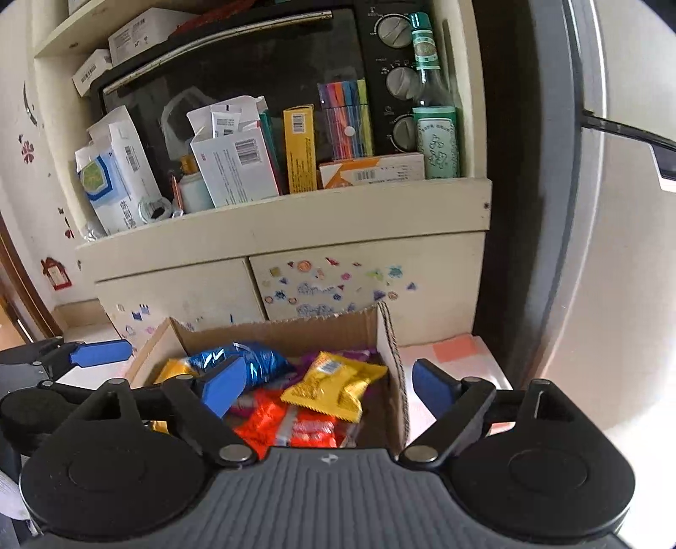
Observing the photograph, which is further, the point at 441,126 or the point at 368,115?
the point at 368,115

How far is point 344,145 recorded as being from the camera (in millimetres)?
338

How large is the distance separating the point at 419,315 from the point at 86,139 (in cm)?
53.6

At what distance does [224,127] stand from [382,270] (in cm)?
22.1

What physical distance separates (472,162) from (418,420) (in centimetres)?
27.6

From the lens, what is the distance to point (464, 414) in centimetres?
7.0

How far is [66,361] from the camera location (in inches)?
6.43

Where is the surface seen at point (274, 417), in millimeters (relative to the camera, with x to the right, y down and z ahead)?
(-44, 102, 233)

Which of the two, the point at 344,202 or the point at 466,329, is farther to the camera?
the point at 466,329

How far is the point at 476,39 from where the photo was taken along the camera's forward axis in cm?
20.6

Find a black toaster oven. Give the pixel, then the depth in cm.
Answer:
(254, 63), 29.4 cm

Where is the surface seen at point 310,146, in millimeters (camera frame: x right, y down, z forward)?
(-20, -147, 300)

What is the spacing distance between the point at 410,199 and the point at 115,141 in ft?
1.15

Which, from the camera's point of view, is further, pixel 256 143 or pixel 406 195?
pixel 406 195

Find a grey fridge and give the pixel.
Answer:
(613, 254)

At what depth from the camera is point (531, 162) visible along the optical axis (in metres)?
0.30

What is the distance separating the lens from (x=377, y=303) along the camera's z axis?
358mm

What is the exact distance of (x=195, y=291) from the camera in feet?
1.20

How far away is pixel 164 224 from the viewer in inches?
12.50

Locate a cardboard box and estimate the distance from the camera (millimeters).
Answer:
(389, 338), 302 millimeters
